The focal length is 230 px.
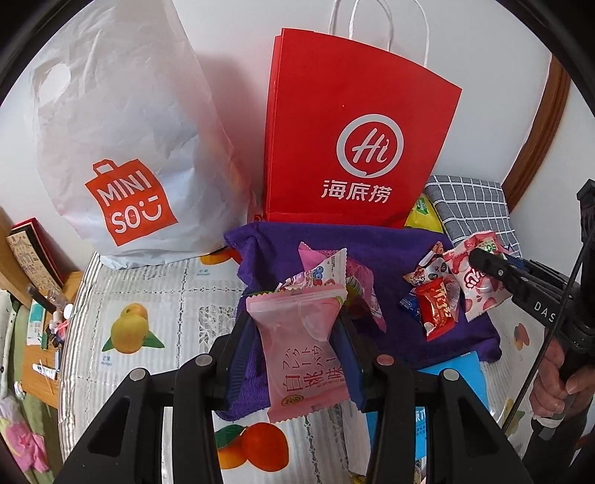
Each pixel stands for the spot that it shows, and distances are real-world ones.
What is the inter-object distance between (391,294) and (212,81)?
374 millimetres

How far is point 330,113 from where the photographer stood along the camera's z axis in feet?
0.635

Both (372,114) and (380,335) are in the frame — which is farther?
(380,335)

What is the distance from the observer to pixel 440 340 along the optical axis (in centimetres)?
24.2

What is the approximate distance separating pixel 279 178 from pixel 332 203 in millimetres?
80

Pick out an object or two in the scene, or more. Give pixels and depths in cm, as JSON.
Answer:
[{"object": "orange logo", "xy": [131, 202], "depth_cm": 19.0}]

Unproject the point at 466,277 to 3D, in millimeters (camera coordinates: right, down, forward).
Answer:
(165, 19, 170)

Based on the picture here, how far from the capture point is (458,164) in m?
0.376

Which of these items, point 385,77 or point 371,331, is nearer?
point 385,77

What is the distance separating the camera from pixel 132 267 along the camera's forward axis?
260 mm

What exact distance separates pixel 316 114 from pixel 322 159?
55 mm

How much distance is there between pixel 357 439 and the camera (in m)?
0.142

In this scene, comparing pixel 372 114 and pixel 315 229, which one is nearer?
pixel 372 114

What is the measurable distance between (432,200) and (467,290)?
0.828 feet

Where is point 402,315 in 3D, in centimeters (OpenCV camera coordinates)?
(14.0, 7.3, 26.3)

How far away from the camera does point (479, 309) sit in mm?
155

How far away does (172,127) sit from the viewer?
0.145 m

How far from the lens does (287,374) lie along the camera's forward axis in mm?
102
